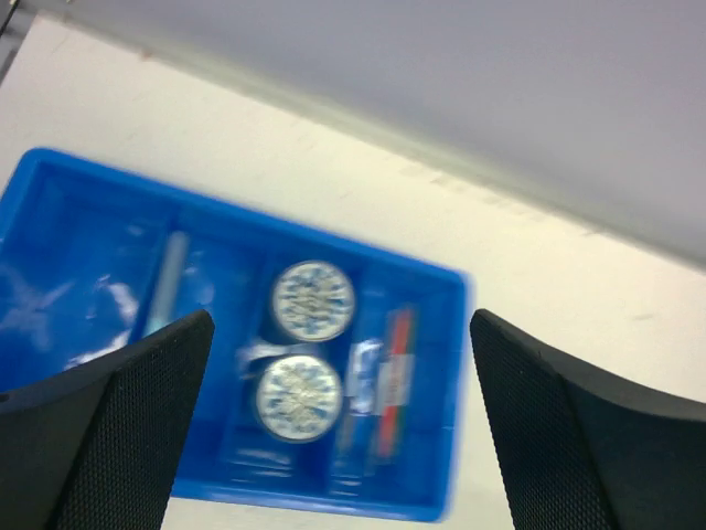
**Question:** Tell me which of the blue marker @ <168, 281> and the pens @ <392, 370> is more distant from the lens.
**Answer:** The pens.

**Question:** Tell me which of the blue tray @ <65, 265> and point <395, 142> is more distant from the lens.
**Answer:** Point <395, 142>.

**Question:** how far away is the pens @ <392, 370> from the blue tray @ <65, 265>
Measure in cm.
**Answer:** 28.7 cm.

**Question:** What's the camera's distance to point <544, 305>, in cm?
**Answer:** 49.5 cm.

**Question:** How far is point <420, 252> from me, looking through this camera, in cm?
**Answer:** 45.2 cm.

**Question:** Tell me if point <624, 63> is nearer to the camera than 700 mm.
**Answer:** Yes.

